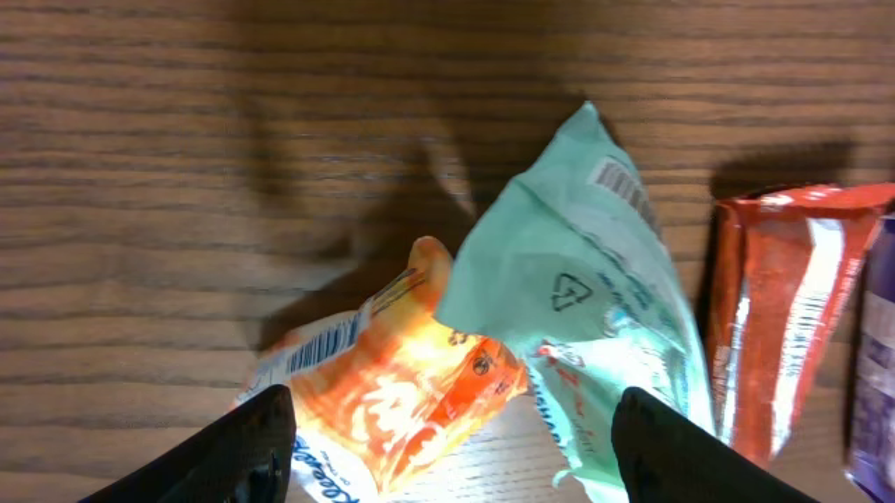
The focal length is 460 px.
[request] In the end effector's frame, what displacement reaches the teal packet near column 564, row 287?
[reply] right: 24mm, up: 26mm, forward: 8mm
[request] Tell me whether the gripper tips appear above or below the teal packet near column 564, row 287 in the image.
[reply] below
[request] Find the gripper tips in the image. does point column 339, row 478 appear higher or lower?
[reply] lower
